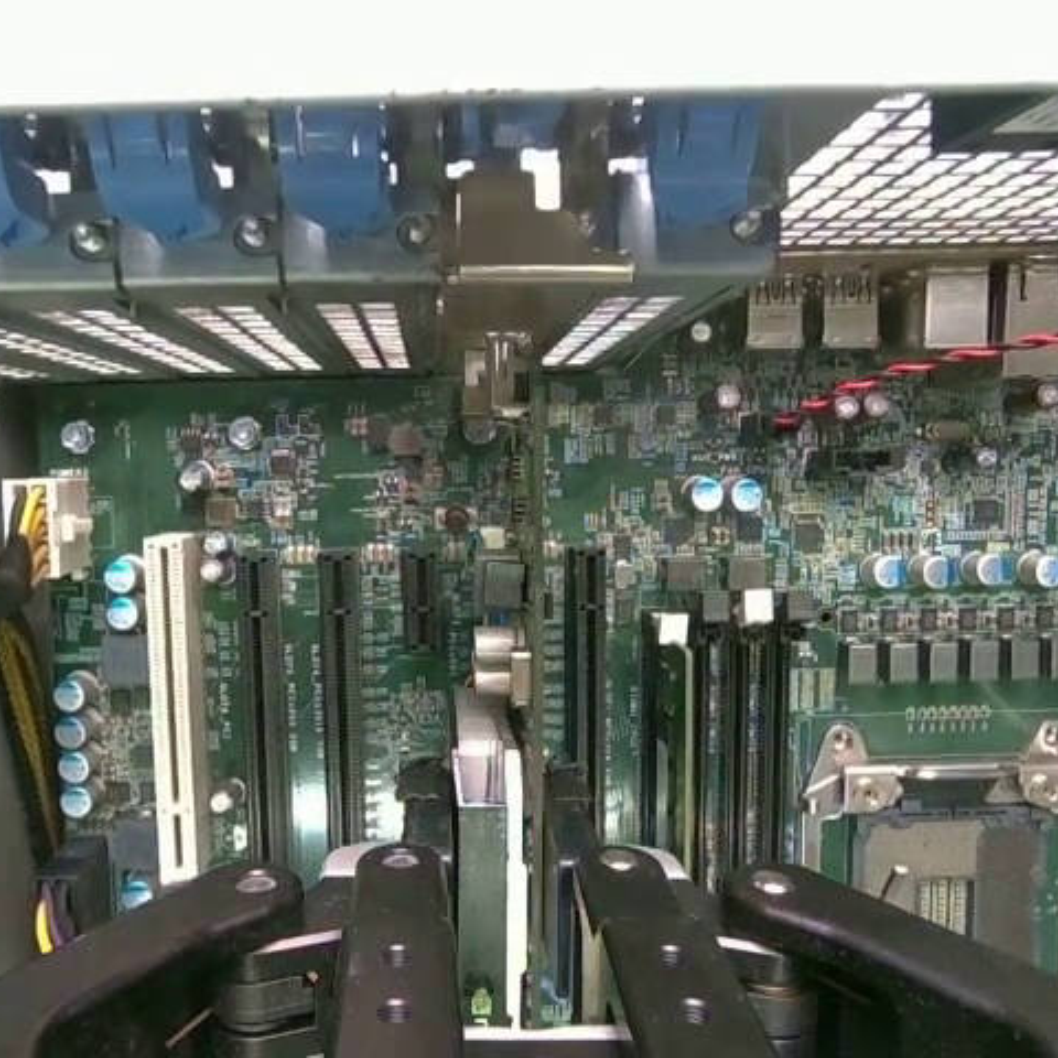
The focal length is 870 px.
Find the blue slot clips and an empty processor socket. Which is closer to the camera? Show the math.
Blue slot clips: pixel (327, 168), depth ≈ 9.4 cm
Empty processor socket: pixel (944, 829), depth ≈ 22.4 cm
Comparison: 9.4 < 22.4
Answer: blue slot clips
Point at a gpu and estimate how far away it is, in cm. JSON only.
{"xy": [490, 792], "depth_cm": 13.1}
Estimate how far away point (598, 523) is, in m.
0.219
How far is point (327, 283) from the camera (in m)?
0.110
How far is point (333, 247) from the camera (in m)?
0.107
